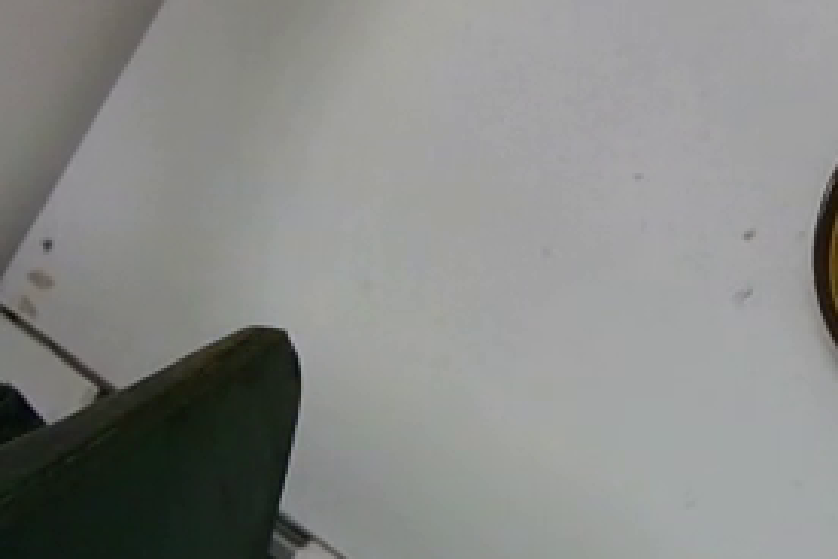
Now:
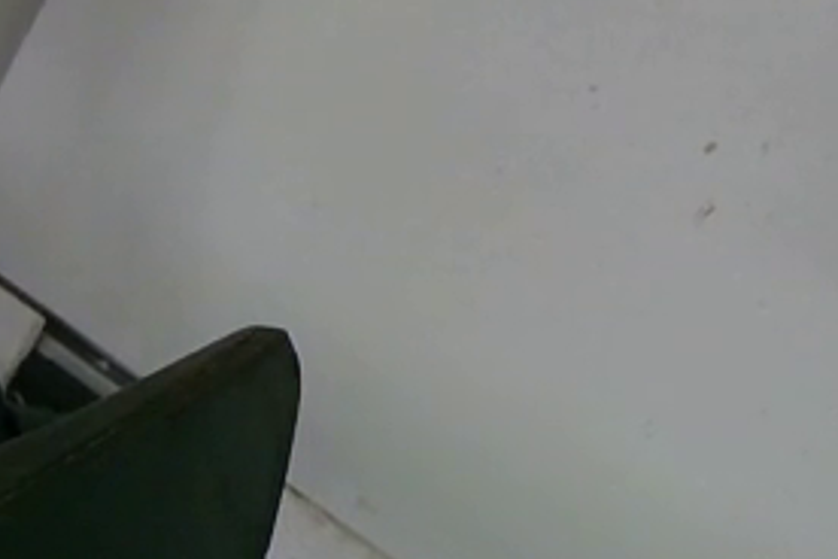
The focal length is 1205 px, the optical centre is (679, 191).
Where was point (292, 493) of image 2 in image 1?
[336, 554]
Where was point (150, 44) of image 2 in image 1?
[214, 129]
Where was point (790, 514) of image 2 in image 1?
out of view
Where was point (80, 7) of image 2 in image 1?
[147, 94]
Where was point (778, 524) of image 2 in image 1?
out of view
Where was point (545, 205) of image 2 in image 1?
[590, 286]
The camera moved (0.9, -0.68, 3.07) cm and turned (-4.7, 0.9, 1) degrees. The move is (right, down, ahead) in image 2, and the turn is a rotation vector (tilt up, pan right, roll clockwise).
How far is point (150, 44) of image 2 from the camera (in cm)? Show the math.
In image 1: (214, 129)
Lens distortion: small
Without the rotation = (214, 129) rotated by (4.7, -0.9, -1) degrees = (187, 37)
Disparity in x = 187 - 150 = 37 px
Pixels from centre = 187 - 679 = -492 px
Depth = (focal length * move right - pixels from centre * move ahead) / disparity = (1205 * 0.9 - (-492) * 3.07) / 37 = (1084.5 - (-1510.44)) / 37 = 2594.94 / 37 = 70.1 cm
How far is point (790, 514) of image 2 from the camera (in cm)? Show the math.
In image 1: out of view, so can't triangulate
Estimated depth: about 41.7 cm
